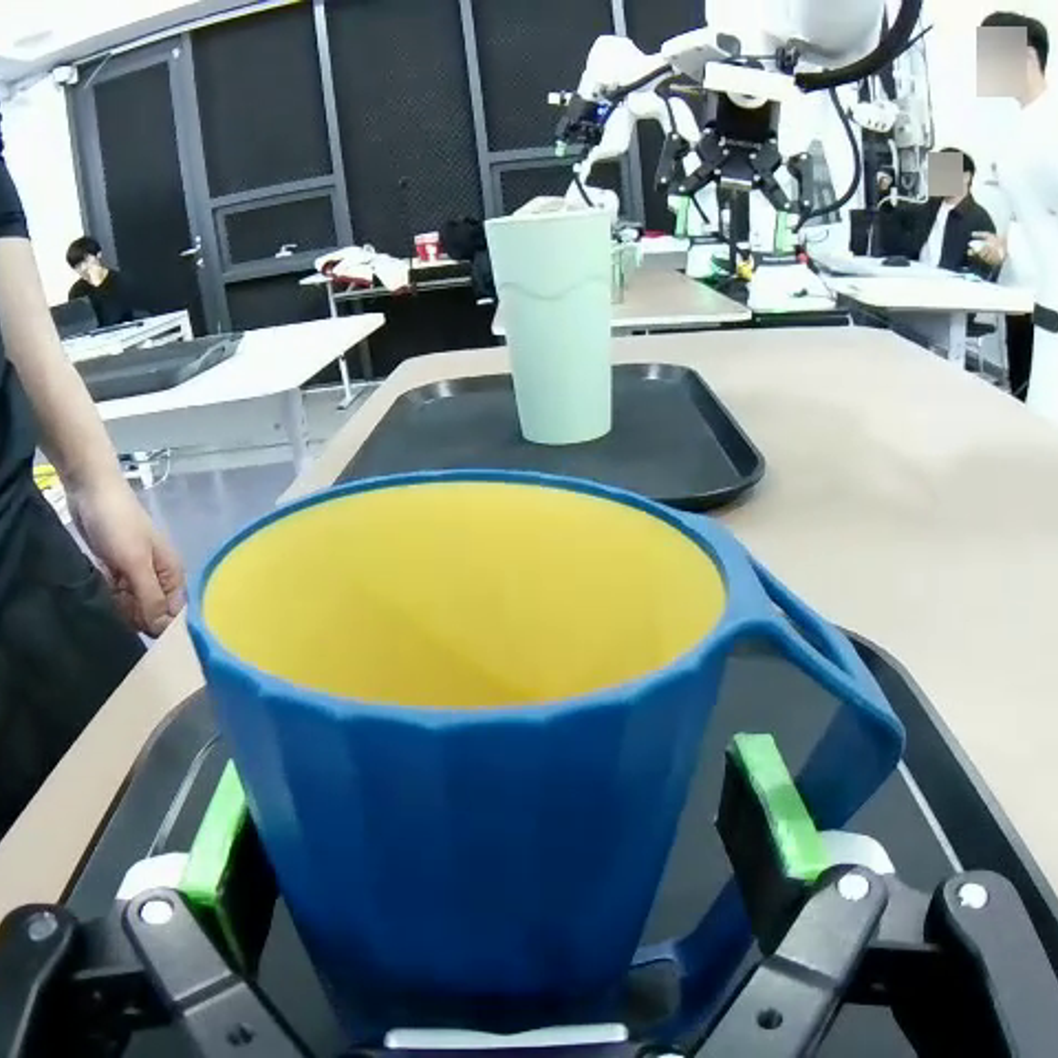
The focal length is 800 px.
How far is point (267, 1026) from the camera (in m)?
0.071
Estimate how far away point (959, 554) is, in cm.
34.7
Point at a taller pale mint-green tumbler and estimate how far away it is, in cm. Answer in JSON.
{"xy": [552, 252], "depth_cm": 49.2}
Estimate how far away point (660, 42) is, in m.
4.017
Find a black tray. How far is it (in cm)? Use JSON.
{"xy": [673, 450], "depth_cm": 51.2}
